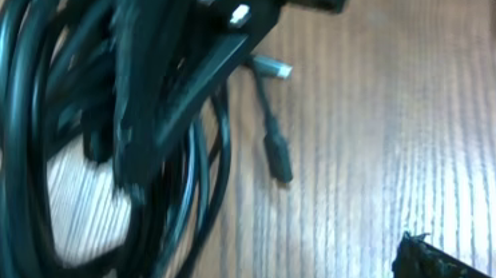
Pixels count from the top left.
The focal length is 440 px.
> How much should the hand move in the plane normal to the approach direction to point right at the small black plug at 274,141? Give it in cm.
The gripper should go 6.0 cm right and 8.5 cm down.
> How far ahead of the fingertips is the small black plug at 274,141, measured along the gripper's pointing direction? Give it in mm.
I'd say 191 mm.
